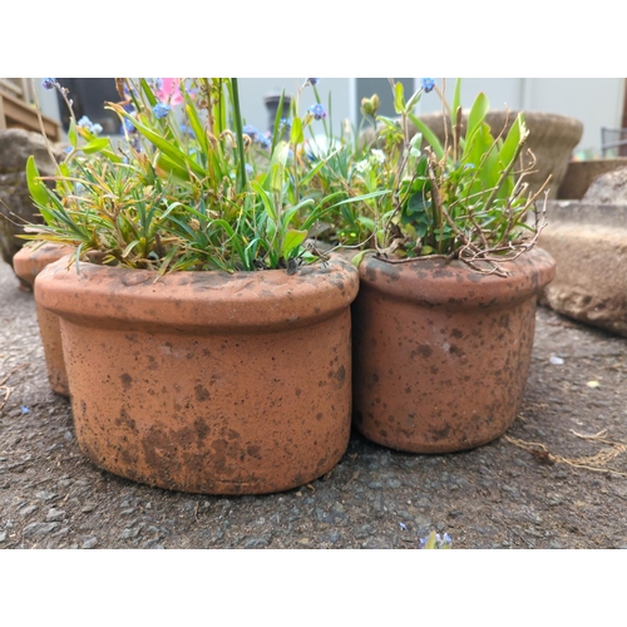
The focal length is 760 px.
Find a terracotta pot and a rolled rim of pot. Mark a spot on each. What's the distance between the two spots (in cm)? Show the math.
Terracotta pot: at (208, 373), depth ≈ 67.9 cm
Rolled rim of pot: at (198, 297), depth ≈ 64.7 cm
Difference across the image ≈ 6.6 cm
Depth difference = 67.9 - 64.7 = 3.2 cm
Distance = sqrt(difference across the image^2 + depth difference^2) = sqrt(6.6^2 + 3.2^2) = 7.3 cm
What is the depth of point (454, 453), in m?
0.80
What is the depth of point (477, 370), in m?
0.77
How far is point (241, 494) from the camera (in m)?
0.72
